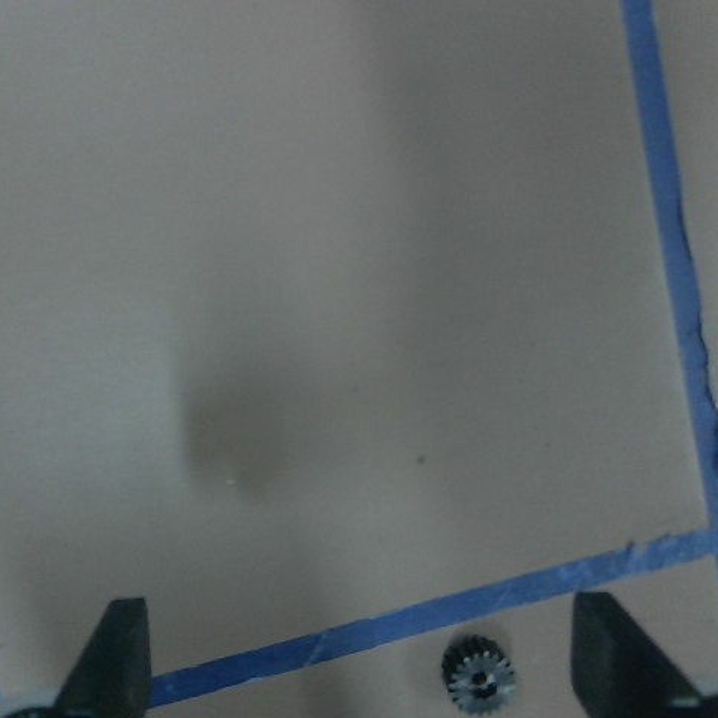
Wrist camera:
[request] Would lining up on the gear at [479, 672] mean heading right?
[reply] yes
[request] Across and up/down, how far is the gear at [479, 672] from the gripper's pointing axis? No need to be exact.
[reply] 4 centimeters right, then 5 centimeters down
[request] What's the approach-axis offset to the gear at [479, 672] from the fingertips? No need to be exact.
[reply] 6 centimeters
